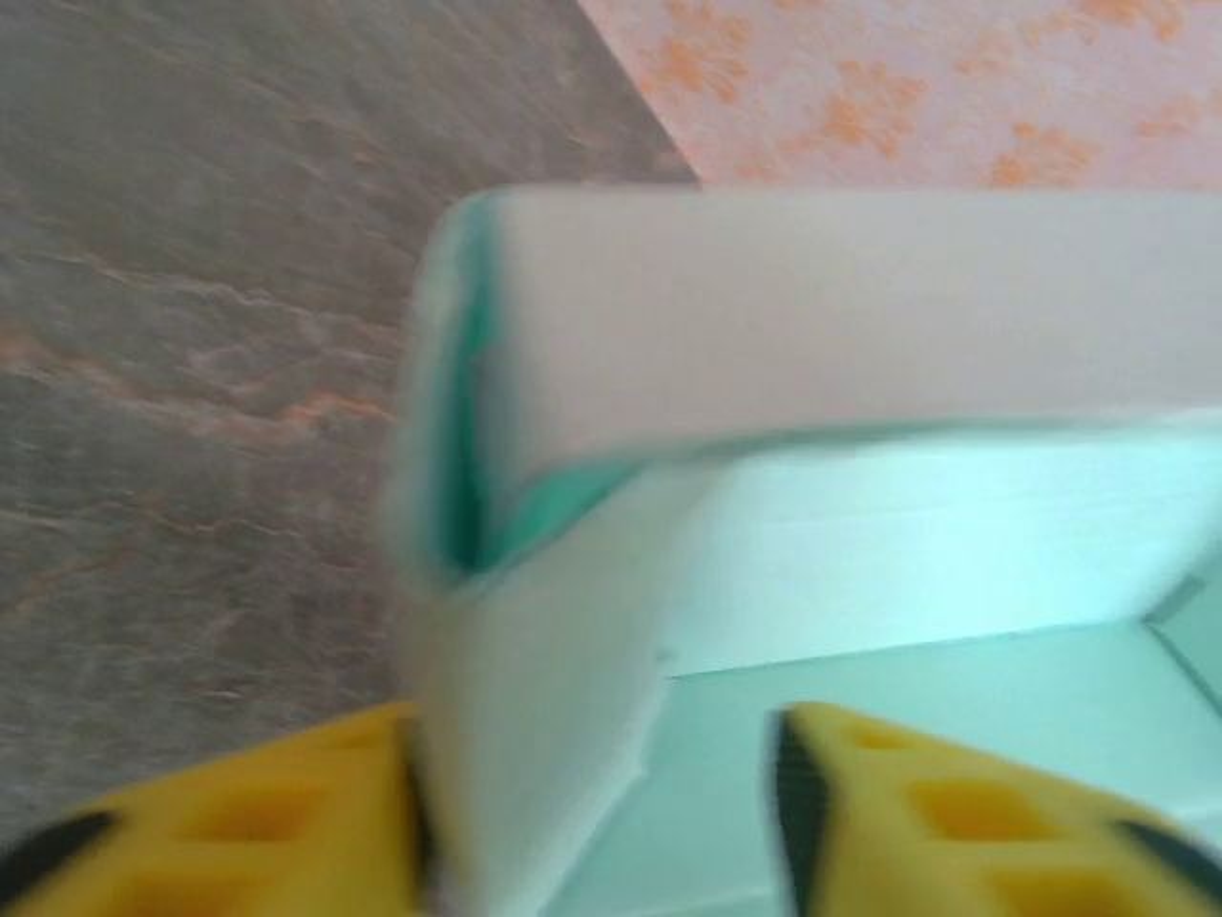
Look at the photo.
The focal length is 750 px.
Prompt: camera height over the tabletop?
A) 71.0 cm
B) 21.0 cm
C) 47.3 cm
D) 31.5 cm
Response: B

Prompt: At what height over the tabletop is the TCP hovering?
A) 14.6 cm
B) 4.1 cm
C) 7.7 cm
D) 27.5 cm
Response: A

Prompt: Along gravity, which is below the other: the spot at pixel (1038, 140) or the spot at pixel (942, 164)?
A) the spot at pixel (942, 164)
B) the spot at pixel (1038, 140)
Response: A

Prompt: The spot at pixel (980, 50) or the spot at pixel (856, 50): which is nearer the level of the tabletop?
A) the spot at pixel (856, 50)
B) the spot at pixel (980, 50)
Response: A

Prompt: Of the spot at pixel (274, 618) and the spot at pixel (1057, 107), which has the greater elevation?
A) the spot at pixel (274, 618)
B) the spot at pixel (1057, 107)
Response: B

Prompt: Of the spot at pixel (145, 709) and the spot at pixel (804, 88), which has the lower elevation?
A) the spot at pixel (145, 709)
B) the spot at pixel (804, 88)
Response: A

